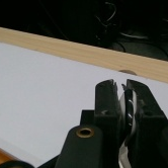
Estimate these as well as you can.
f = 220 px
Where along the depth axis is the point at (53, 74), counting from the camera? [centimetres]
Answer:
It's 45.2 centimetres away.
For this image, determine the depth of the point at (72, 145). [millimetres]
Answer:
Roughly 65 millimetres.
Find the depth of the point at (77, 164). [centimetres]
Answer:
Maybe 5.7 centimetres.
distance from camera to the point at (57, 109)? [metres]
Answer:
Roughly 0.373 metres from the viewpoint.
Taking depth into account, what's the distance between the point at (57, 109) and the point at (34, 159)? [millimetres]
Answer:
I get 93 millimetres.
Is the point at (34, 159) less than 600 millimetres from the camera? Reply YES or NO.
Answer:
YES
